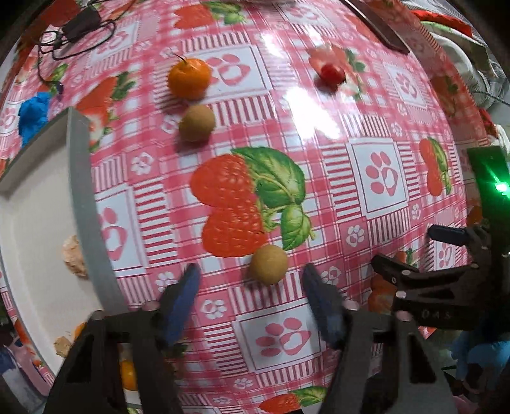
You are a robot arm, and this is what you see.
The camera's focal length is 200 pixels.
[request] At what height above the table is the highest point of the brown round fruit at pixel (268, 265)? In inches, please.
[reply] around 0.8 inches
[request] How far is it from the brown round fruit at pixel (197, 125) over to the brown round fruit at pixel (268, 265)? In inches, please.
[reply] around 4.0 inches
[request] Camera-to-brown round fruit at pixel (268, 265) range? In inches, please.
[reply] around 4.8 inches
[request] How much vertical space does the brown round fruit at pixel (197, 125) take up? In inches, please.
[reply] around 0.9 inches
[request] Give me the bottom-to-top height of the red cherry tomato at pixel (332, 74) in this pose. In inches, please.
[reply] around 0.8 inches
